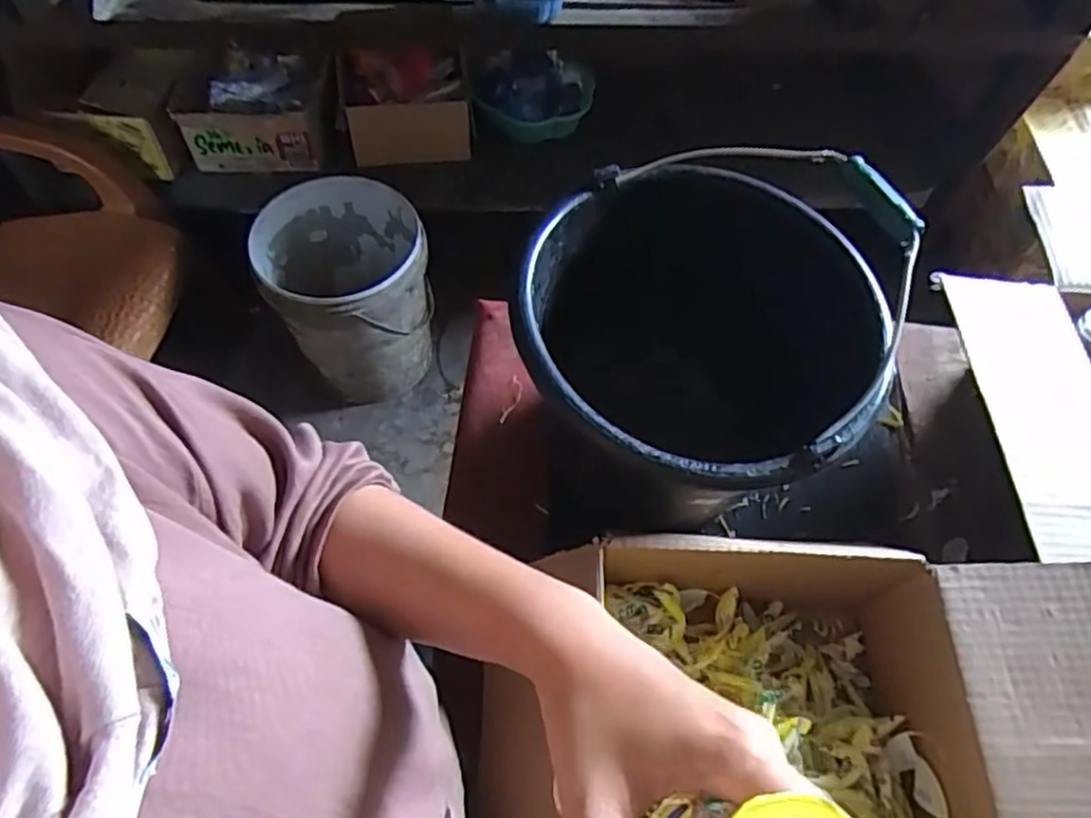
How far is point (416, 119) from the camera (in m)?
1.304
